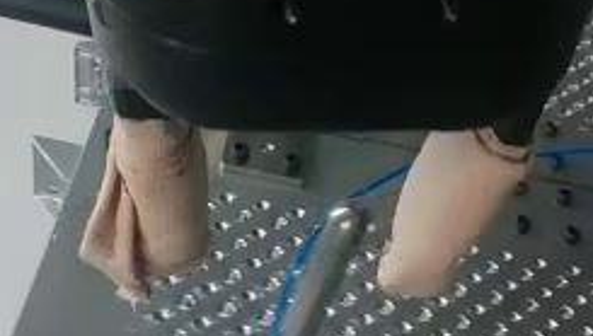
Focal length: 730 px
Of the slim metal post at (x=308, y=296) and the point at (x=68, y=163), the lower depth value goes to the slim metal post at (x=308, y=296).
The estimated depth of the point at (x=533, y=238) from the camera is 43 centimeters.
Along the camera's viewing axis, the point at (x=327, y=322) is 36 centimeters out.
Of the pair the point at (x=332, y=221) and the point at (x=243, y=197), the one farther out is the point at (x=243, y=197).
